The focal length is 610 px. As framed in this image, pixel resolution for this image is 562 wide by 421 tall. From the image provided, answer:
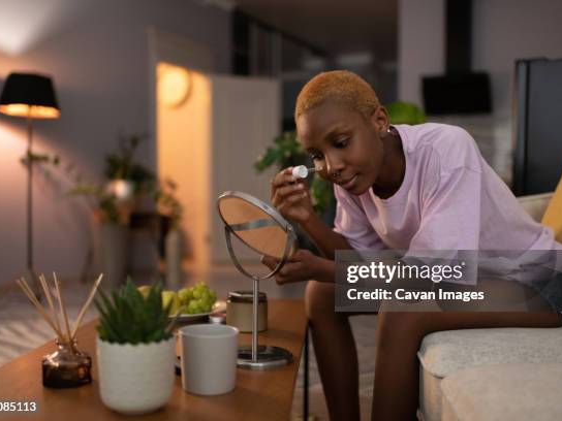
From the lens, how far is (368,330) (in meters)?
3.07

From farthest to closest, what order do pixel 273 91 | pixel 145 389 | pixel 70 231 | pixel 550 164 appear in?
1. pixel 273 91
2. pixel 70 231
3. pixel 550 164
4. pixel 145 389

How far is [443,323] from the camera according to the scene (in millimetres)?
1243

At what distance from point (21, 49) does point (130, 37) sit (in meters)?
1.21

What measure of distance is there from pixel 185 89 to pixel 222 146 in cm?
85

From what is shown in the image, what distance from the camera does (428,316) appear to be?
122 cm

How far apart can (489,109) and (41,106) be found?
3468mm

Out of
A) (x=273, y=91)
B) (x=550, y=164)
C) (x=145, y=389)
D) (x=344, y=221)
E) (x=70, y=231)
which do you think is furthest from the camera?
(x=273, y=91)

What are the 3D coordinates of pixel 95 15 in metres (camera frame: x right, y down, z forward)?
(-1.58, -1.66, 5.16)

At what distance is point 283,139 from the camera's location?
3.42m

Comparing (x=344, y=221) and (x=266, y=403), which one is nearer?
(x=266, y=403)

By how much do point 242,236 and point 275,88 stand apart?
232 inches

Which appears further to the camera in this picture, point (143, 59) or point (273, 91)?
point (273, 91)

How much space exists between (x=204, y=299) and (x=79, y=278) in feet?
12.4

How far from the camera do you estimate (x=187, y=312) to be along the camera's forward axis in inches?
58.5

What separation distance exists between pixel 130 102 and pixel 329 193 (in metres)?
2.99

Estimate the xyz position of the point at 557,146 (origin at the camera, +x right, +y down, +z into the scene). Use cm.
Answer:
(94, -22, 207)

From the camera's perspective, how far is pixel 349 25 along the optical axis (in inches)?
303

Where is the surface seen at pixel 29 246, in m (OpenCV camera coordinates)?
(-1.71, 0.24, 4.12)

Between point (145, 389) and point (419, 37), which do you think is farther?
point (419, 37)

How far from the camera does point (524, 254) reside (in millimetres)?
1353

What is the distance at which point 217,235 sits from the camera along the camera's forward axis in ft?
21.4

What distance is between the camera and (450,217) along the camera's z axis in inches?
48.1
